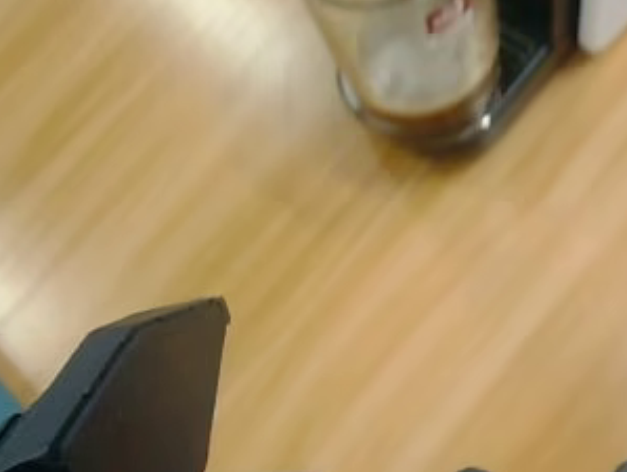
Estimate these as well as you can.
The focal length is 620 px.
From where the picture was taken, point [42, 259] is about 353 millimeters away.
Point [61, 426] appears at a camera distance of 82 millimeters.
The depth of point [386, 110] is 275 millimeters.
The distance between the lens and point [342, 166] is 319 millimeters.
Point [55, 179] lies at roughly 372 millimeters from the camera.
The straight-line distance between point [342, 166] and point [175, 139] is 92 millimeters.
